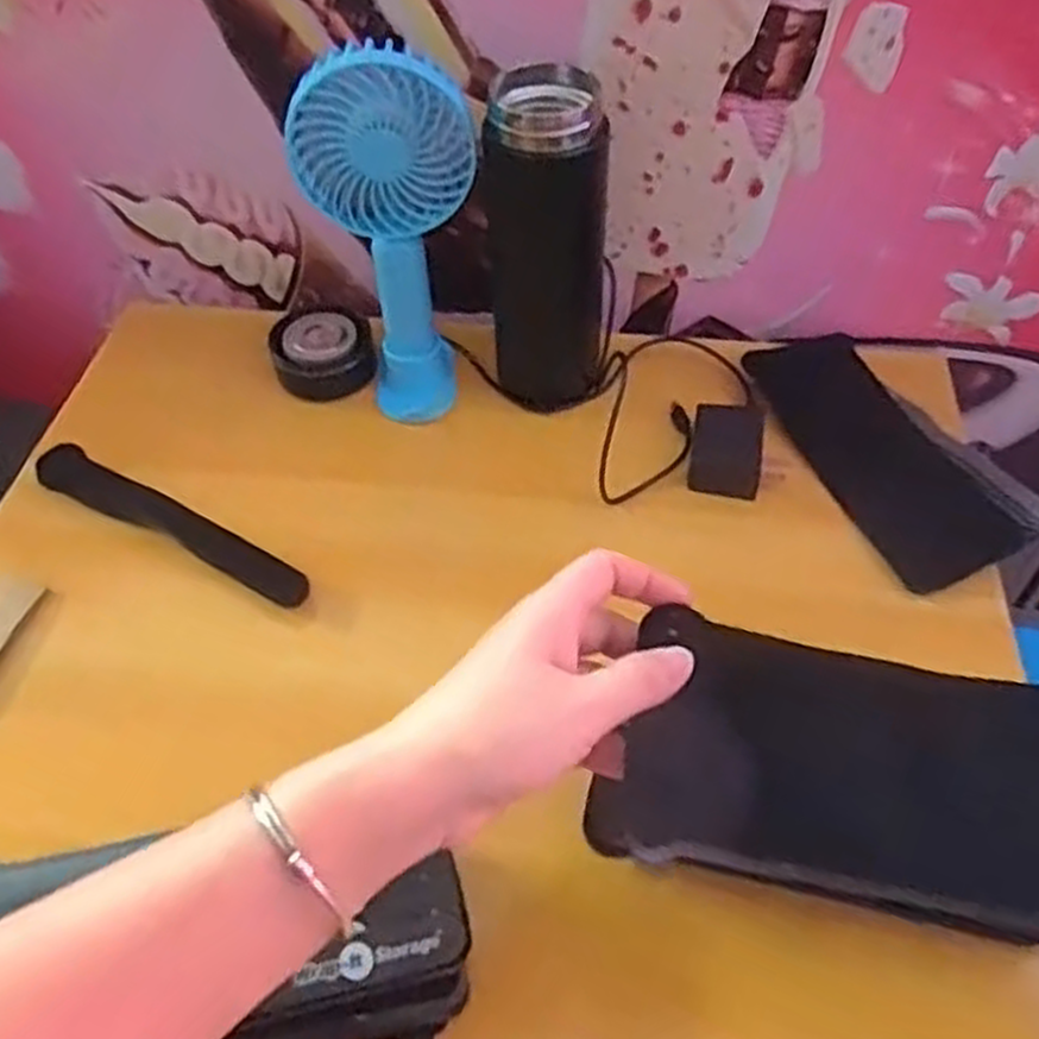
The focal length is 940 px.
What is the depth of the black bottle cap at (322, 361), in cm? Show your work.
Edges: (269, 353), (377, 353)
Actual size ≈ 7.4 cm
Size in the image = 377 - 269 = 108 px
Depth = focal length × actual size / size in the image = 940 × 7.4 / 108 = 64.4 cm
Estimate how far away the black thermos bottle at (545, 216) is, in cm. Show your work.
Edges: (547, 64), (534, 407)
Actual size ≈ 21.2 cm
Size in the image = √((547 - 534)² + (407 - 64)²) = 343 px
Depth = focal length × actual size / size in the image = 940 × 21.2 / 343 = 58.1 cm
